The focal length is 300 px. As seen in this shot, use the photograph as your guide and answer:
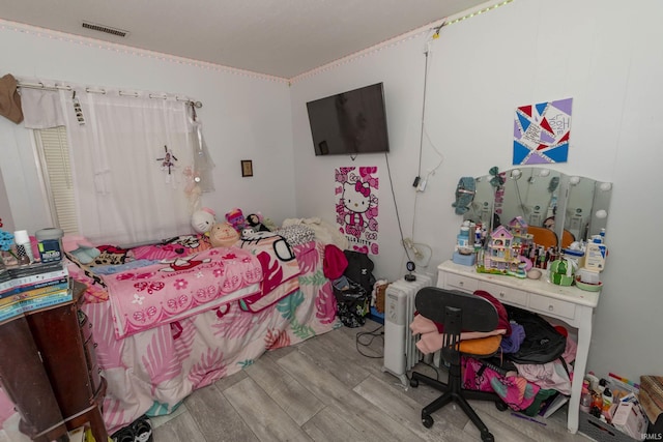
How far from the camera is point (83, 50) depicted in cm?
220

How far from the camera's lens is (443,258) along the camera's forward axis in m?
2.39

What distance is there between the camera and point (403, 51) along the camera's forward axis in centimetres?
236

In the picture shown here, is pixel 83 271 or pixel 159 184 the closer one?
pixel 83 271

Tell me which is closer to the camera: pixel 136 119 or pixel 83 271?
pixel 83 271

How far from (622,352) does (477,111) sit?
1715mm

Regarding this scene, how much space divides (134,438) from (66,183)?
1.84 m

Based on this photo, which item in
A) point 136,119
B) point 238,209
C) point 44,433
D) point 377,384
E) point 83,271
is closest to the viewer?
point 44,433

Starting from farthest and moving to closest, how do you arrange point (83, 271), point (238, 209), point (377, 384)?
point (238, 209) > point (377, 384) > point (83, 271)

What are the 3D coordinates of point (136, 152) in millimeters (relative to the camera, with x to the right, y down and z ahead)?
(-1616, -566, 2451)

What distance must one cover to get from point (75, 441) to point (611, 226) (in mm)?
2720

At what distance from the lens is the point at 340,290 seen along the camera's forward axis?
9.09ft

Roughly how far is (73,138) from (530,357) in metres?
3.40

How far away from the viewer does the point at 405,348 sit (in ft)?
6.74

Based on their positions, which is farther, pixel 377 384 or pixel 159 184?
pixel 159 184

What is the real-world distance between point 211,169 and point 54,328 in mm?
2076

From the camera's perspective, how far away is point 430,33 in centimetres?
219

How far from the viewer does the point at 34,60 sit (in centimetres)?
204

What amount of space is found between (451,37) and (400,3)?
0.48 meters

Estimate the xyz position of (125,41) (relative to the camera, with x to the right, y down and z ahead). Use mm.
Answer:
(-1587, -1383, 2285)

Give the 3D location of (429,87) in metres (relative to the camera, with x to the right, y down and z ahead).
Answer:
(0.75, -1.02, 2.27)

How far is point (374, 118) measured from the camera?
245 centimetres

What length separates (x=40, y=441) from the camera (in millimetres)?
992
